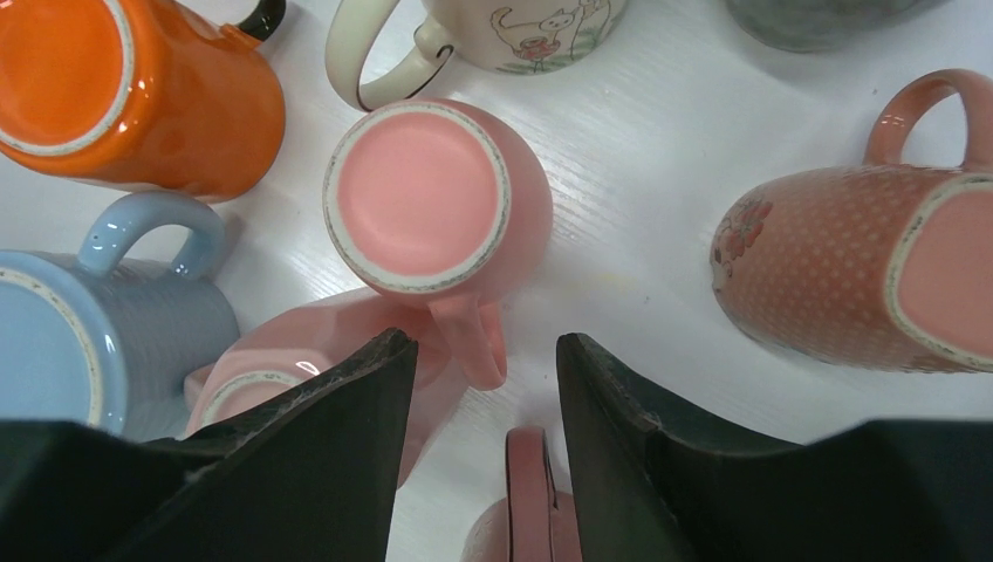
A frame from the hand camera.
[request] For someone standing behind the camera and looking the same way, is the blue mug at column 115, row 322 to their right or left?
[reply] Left.
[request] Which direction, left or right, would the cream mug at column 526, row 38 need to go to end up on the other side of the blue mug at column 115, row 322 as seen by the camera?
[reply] Left.
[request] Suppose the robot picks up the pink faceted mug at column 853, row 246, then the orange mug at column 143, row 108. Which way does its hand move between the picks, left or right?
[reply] Left.
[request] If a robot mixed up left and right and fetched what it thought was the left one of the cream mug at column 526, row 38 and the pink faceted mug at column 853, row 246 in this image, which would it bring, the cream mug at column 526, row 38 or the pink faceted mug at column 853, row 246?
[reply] The pink faceted mug.
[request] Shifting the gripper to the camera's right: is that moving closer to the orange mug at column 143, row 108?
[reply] No.
